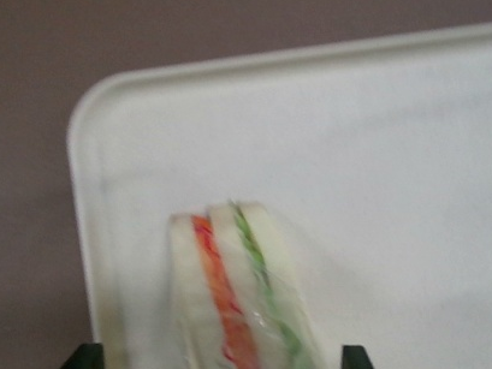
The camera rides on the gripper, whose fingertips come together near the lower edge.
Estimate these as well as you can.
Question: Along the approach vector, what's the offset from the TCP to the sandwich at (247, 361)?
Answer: 24 mm.

